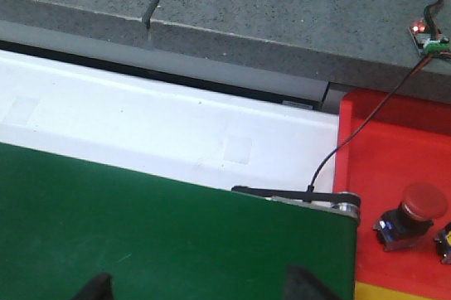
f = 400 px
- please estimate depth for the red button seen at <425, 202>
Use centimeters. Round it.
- I'd estimate 36 cm.
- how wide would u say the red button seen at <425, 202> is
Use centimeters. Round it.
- Maybe 4 cm.
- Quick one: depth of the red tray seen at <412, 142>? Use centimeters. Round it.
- 49 cm or so.
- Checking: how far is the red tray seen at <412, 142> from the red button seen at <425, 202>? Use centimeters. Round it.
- The distance is about 16 cm.
